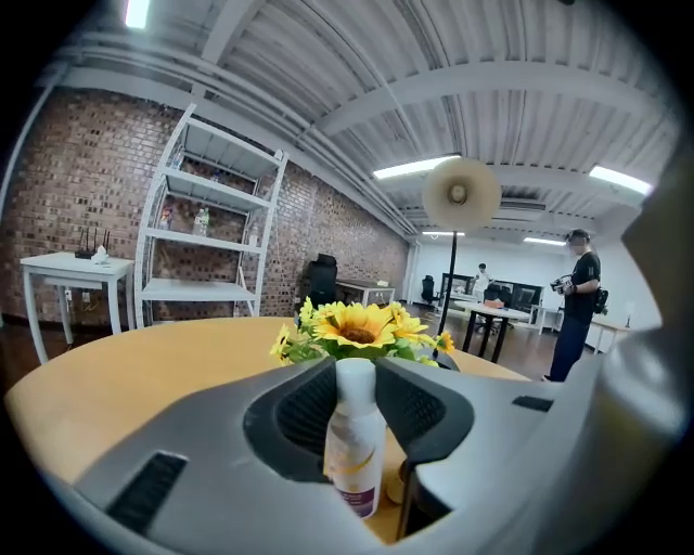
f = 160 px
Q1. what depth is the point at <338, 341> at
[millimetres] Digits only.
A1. 147

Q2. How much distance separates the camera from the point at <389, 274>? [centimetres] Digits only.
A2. 494.9

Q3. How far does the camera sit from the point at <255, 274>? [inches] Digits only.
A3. 75.6

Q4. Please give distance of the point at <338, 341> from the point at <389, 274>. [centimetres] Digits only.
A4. 494.2

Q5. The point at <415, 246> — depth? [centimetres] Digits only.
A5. 543.0

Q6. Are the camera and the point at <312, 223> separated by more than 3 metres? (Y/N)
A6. N.

